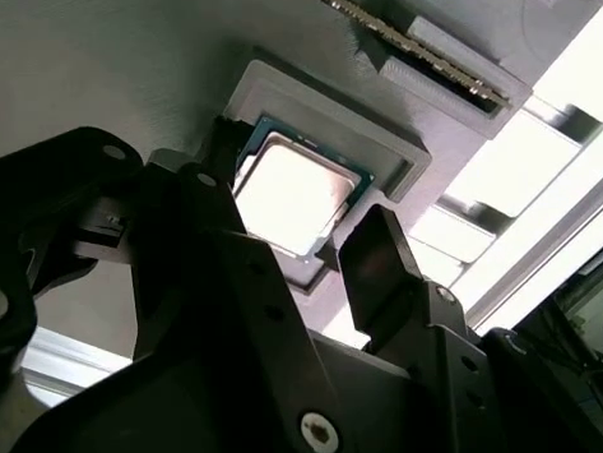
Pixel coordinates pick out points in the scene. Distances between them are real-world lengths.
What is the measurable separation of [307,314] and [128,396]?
13.0 cm

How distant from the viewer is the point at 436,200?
0.548 ft

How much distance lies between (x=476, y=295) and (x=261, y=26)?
13.1 centimetres

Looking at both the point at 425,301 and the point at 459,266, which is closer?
the point at 425,301

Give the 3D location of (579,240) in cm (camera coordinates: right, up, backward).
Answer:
(9.9, -0.5, -18.8)

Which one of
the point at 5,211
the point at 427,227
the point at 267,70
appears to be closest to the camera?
the point at 5,211

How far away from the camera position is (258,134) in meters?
0.14

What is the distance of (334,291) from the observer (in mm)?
186

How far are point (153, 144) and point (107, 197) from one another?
0.05 m

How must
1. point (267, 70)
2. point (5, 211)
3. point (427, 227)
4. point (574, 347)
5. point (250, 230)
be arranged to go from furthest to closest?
point (574, 347) → point (427, 227) → point (250, 230) → point (267, 70) → point (5, 211)

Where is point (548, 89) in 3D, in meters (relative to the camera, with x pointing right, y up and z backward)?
(0.074, 0.041, -0.155)

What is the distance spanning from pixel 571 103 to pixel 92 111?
144 mm

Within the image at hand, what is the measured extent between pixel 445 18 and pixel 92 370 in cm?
19.4

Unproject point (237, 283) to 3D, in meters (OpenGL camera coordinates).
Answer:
(-0.011, -0.010, -0.084)

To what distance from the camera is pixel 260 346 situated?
0.07m

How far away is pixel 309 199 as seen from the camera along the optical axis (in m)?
0.15

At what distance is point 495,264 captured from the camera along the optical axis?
0.19m

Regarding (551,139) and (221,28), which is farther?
(551,139)

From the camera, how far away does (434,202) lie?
167 millimetres

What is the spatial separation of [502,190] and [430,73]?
0.07m

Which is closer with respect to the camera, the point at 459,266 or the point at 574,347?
the point at 459,266

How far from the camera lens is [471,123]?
0.415 ft

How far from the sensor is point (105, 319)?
0.621 feet
